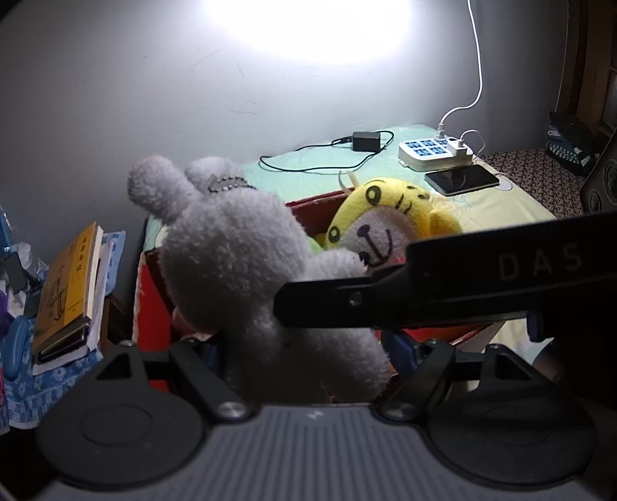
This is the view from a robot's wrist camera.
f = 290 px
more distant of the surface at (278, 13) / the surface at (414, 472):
The surface at (278, 13).
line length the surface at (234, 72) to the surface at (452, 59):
615 millimetres.
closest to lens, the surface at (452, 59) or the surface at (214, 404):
The surface at (214, 404).
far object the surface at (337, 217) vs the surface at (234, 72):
The surface at (234, 72).
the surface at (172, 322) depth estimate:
274 millimetres.
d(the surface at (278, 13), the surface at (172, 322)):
600 millimetres.
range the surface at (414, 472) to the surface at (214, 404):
48 millimetres.
